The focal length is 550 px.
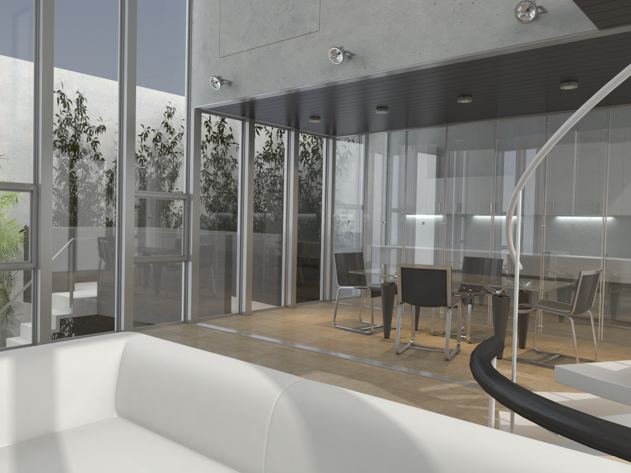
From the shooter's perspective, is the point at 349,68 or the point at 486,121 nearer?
the point at 349,68

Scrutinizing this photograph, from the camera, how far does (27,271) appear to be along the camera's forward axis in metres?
5.42

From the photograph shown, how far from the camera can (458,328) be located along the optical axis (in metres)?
5.79

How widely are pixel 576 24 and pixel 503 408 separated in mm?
2799

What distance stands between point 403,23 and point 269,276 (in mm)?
4283

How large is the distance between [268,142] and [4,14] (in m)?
3.61

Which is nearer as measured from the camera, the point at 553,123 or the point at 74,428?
the point at 74,428

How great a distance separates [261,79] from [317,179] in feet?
9.74

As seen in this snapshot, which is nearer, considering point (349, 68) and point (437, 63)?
point (437, 63)

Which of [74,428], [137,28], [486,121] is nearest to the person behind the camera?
[74,428]

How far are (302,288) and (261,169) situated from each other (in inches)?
79.8

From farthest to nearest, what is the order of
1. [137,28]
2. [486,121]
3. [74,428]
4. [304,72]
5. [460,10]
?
[486,121] > [137,28] > [304,72] > [460,10] > [74,428]

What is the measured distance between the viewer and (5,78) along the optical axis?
521 centimetres

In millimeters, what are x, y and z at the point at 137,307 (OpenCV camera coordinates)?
(-2073, 823, 6371)

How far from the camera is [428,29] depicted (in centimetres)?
465

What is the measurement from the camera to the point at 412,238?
26.0 feet

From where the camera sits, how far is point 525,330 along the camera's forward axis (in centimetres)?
583

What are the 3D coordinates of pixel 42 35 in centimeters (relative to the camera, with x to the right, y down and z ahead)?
(-267, -197, 534)

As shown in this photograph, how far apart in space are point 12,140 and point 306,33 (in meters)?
3.07

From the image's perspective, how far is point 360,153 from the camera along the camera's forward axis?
8.48 metres

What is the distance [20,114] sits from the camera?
17.5 ft

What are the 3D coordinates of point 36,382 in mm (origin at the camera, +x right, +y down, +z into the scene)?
(-1210, 631, 2367)

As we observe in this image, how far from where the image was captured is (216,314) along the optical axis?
7.27 meters
